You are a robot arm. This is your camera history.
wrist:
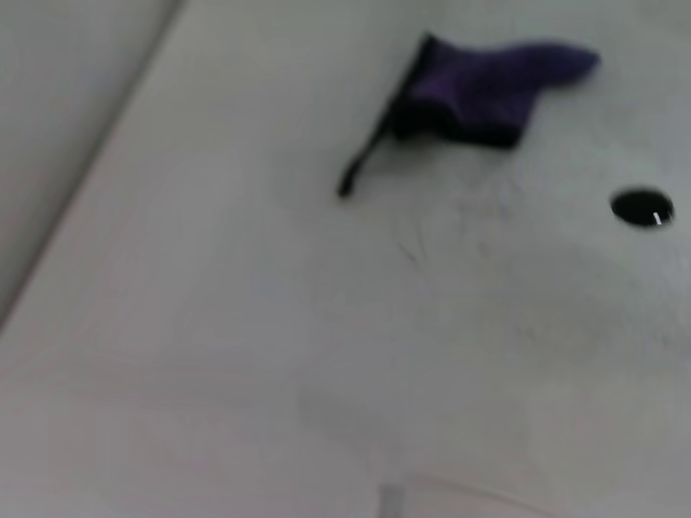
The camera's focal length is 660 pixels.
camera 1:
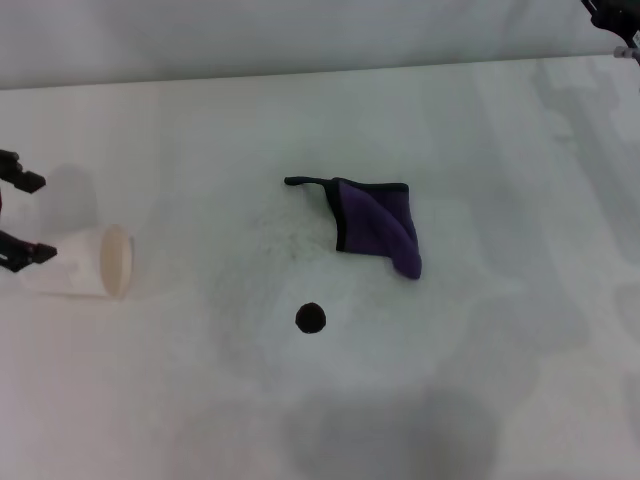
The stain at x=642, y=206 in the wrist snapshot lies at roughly thirty-nine centimetres from the camera.
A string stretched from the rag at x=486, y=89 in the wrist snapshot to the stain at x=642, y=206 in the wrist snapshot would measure thirteen centimetres.
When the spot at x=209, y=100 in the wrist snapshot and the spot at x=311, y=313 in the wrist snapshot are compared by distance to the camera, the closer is the spot at x=311, y=313 in the wrist snapshot.
